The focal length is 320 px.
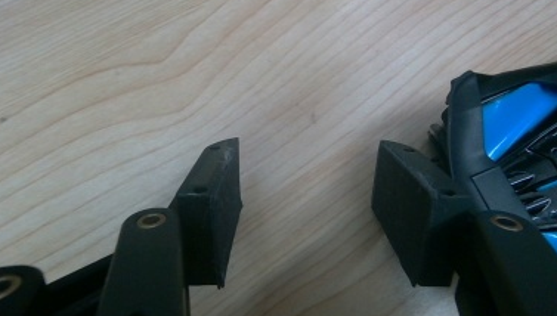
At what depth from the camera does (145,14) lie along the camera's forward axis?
0.141m

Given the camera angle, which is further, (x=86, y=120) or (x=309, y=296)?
(x=86, y=120)

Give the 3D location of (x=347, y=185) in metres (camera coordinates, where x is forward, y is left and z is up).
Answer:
(0.113, -0.024, -0.010)

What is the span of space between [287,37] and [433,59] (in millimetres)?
59

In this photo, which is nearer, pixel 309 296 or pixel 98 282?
pixel 98 282

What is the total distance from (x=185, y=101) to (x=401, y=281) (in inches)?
3.98

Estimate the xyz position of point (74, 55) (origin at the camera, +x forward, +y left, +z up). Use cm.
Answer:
(13.7, 8.8, 4.4)

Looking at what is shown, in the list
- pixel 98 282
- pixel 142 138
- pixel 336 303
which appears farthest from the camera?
pixel 142 138

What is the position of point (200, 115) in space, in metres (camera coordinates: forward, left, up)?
(0.124, 0.030, 0.016)

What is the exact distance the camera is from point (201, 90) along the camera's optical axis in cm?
12.8

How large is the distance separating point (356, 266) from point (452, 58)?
8.9cm

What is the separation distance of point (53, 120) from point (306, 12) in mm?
113

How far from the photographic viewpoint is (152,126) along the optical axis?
0.408 ft

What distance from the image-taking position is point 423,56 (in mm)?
126

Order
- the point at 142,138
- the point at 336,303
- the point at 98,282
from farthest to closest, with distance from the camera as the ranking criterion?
the point at 142,138, the point at 336,303, the point at 98,282

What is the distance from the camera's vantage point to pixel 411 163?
0.081 meters

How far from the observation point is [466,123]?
9.9cm

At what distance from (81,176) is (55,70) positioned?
51mm

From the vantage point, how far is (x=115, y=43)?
137 mm

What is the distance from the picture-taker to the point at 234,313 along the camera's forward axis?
0.337 ft

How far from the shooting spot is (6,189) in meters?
0.120

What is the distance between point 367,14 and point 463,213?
98mm

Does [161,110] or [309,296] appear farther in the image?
[161,110]
